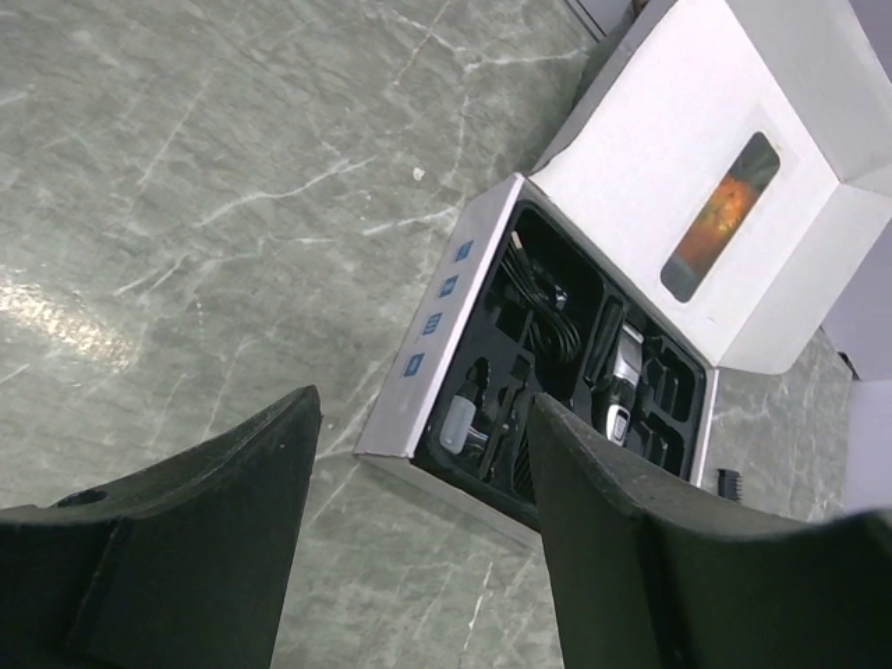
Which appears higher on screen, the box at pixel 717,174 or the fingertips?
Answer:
The box at pixel 717,174.
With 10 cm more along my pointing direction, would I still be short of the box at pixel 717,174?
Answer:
Yes.
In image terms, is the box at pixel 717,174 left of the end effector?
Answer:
No.
